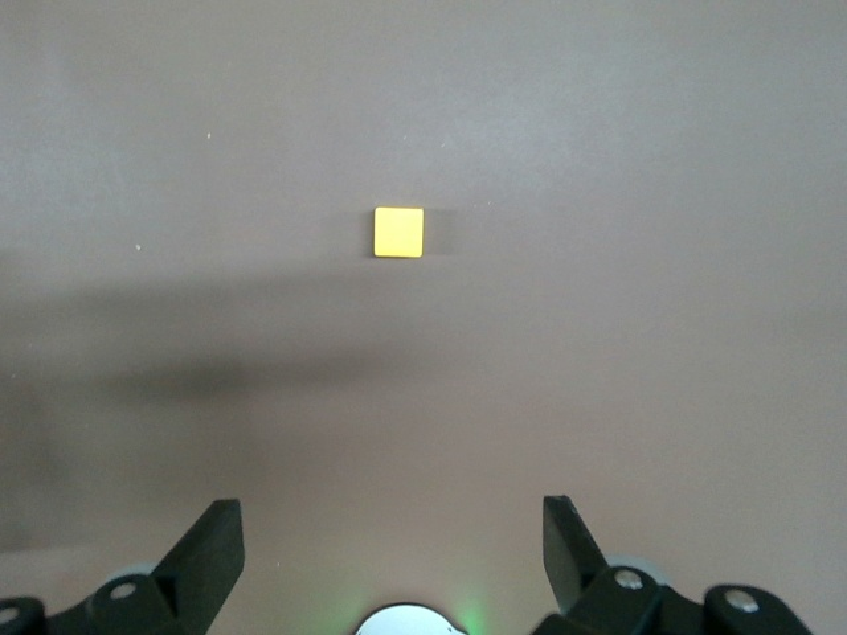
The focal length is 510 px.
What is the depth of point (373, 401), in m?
0.628
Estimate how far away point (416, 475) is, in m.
0.652
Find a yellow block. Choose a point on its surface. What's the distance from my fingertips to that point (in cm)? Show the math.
Where the fingertips would meet: at (393, 505), depth ~ 16.4 cm
Yellow block: at (399, 225), depth ~ 53.4 cm
Ahead = object depth - fingertip depth = 53.4 - 16.4 = 37.0 cm
Right of the fingertips ~ -1.8 cm
Down from the fingertips ~ -15.8 cm
Straight-line distance = sqrt(ahead**2 + right**2 + down**2) = sqrt(37.0**2 + (-1.8)**2 + (-15.8)**2) = 40.3 cm
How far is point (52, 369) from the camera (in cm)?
61.1
